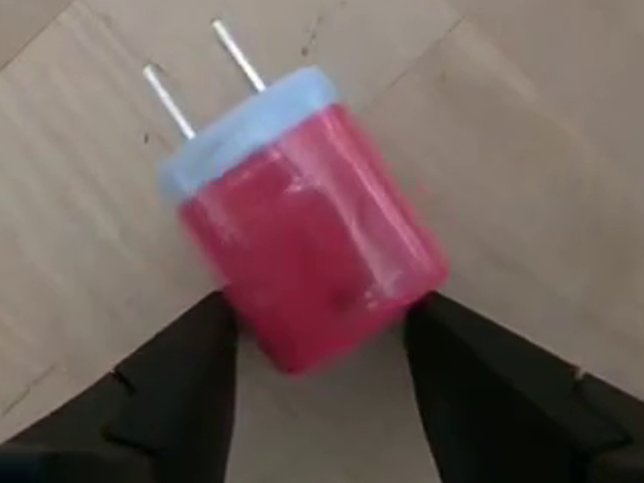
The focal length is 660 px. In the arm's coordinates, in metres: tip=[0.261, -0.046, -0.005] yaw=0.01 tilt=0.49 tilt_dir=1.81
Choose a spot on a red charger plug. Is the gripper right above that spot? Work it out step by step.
Red charger plug: at (304, 242)
Where the gripper would land: (323, 314)
Offset right in the image ~ -0.002 m
Offset up in the image ~ 0.011 m
Image right, in the arm's axes = (cos(yaw), sin(yaw)) = (cos(0.01), sin(0.01)) = (1.000, 0.010)
Image up, in the arm's axes = (-sin(yaw), cos(yaw)) = (-0.010, 1.000)
Move = offset right * image right + offset up * image up = -0.002 * (1.000, 0.010) + 0.011 * (-0.010, 1.000) = (-0.002, 0.011) m
Goal = tip + move = (0.261, -0.046) + (-0.002, 0.011) = (0.259, -0.035) m
Length of the move = sqrt((-0.002)**2 + 0.011**2) = 0.011 m
Lined up (within 0.02 m)? 0.011 < 0.02, so yes
